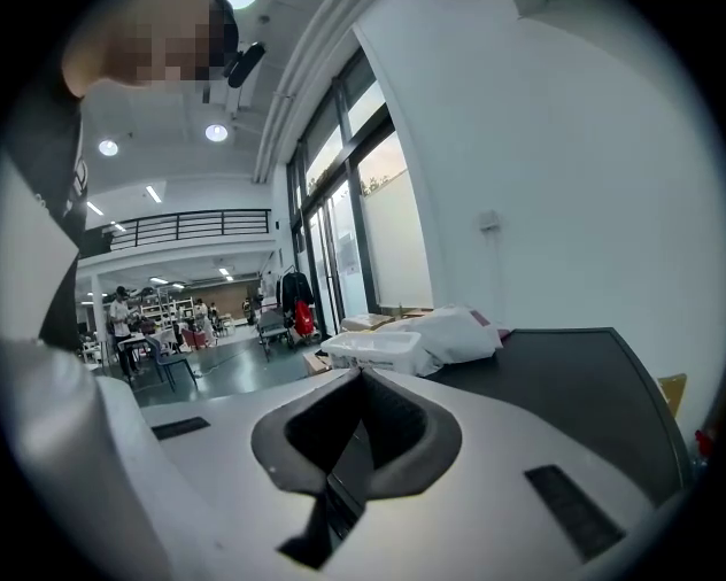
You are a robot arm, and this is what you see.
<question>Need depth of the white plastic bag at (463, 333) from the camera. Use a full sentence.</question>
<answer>The white plastic bag at (463, 333) lies at roughly 0.30 m from the camera.</answer>
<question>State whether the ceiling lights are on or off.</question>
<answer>They are on.</answer>
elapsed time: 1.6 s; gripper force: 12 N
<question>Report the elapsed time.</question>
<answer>The elapsed time is 1.6 s.</answer>
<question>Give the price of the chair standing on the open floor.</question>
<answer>Can't tell from the photo.</answer>
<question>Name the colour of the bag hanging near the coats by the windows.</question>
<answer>The bag hanging there is red.</answer>
